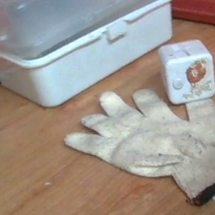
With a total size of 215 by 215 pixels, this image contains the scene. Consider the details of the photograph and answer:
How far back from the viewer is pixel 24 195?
38.1 cm

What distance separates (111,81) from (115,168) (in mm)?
185

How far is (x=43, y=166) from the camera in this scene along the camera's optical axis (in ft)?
1.360

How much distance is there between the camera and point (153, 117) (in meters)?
0.436

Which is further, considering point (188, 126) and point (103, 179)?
point (188, 126)

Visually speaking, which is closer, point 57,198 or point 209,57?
point 57,198

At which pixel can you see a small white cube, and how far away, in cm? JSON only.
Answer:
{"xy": [186, 71], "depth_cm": 42.7}

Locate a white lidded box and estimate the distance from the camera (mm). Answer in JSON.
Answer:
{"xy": [80, 24], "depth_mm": 495}

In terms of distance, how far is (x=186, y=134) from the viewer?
0.390 m

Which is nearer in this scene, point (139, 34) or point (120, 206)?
point (120, 206)

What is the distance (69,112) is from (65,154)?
0.277 feet

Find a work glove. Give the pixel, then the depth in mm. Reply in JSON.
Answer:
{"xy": [151, 140], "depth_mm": 397}

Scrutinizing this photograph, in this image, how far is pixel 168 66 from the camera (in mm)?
426

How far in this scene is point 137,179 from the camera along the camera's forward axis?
1.185 feet

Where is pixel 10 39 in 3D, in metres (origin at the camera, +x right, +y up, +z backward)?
(-0.113, 0.080, -0.481)

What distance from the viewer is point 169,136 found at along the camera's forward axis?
392 millimetres

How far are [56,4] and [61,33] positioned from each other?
3.4 centimetres

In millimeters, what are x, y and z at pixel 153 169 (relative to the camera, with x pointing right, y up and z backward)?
(44, -60, -359)

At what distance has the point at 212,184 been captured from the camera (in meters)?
0.315

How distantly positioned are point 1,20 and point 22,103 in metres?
0.117
